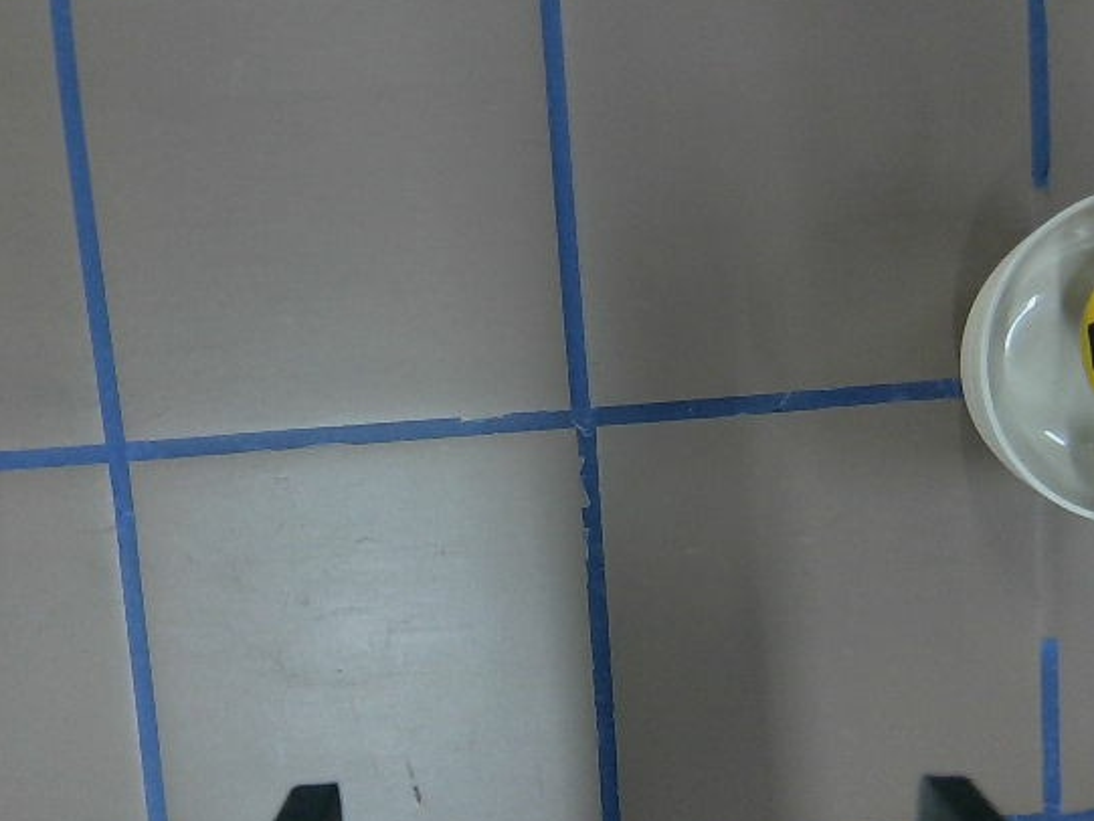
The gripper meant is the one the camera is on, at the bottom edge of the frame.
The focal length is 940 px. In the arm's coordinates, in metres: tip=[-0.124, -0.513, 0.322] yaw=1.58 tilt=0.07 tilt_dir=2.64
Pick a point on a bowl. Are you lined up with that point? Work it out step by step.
Bowl: pixel (1038, 413)
Spot straight below the gripper: (559, 539)
Offset right in the image ≈ 0.250 m
Offset up in the image ≈ 0.061 m
Image right, in the arm's axes = (cos(yaw), sin(yaw)) = (cos(1.58), sin(1.58)) = (-0.009, 1.000)
Image up, in the arm's axes = (-sin(yaw), cos(yaw)) = (-1.000, -0.009)
Move = offset right · image right + offset up · image up = 0.250 · (-0.009, 1.000) + 0.061 · (-1.000, -0.009) = (-0.063, 0.249) m
New position = tip + move = (-0.124, -0.513) + (-0.063, 0.249) = (-0.187, -0.264) m
Length of the move = √((-0.063)² + 0.249²) = 0.257 m
Lined up (within 0.02 m)? 0.257 ≥ 0.02, so no
